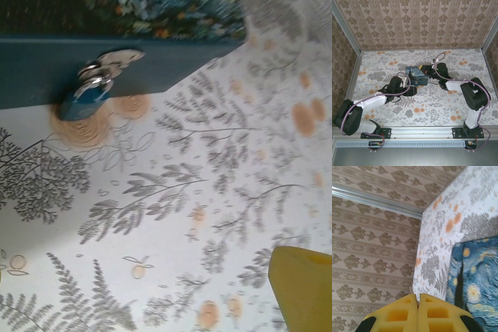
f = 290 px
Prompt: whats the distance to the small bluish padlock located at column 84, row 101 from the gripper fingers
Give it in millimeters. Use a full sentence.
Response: From the fingertips, the distance to the small bluish padlock located at column 84, row 101 comes to 94 mm.

